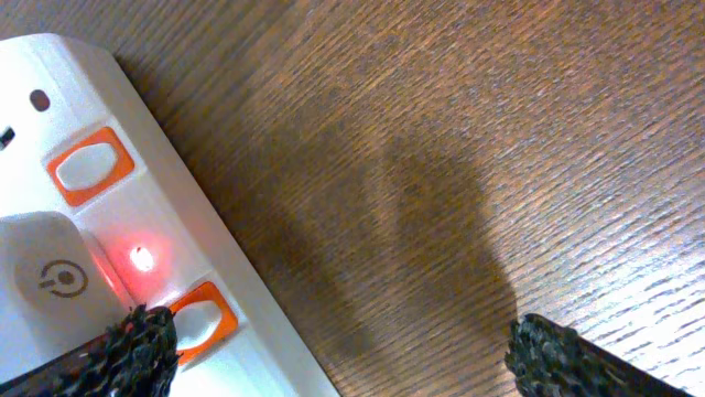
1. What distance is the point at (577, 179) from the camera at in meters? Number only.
0.099
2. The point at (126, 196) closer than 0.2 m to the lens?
yes
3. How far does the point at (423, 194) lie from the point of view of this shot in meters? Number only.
0.110
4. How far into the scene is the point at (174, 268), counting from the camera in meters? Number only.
0.102
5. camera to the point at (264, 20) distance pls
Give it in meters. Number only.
0.117
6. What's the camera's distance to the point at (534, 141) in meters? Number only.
0.101
